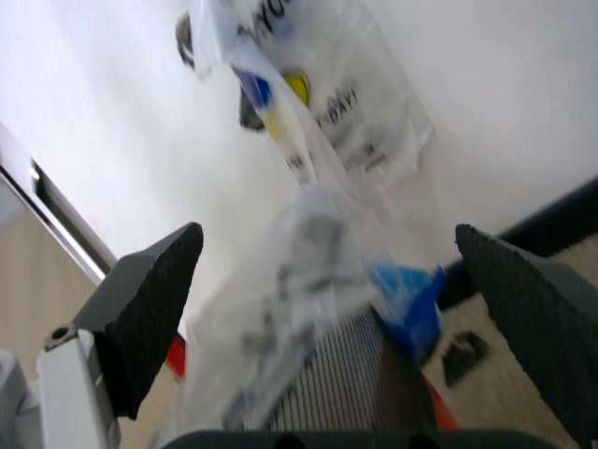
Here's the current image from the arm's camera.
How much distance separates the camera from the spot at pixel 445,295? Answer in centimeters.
48.5 cm.
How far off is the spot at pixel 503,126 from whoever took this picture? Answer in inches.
14.0 in.
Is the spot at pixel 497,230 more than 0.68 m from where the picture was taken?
No.
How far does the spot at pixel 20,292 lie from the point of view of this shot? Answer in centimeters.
186.2 cm.
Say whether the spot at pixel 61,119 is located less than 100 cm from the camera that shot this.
Yes.
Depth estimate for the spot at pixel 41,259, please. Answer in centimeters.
198.8 cm.
